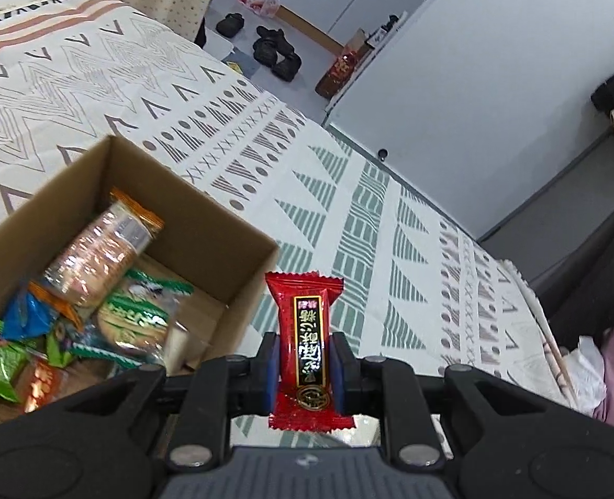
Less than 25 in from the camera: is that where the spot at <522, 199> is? No.
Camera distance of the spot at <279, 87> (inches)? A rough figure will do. 66 in.
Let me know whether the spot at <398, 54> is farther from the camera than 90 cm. Yes.
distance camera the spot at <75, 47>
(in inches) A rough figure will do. 17 in.
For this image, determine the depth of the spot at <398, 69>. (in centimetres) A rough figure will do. 141 cm.
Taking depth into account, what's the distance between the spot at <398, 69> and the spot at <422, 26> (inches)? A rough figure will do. 8 in.
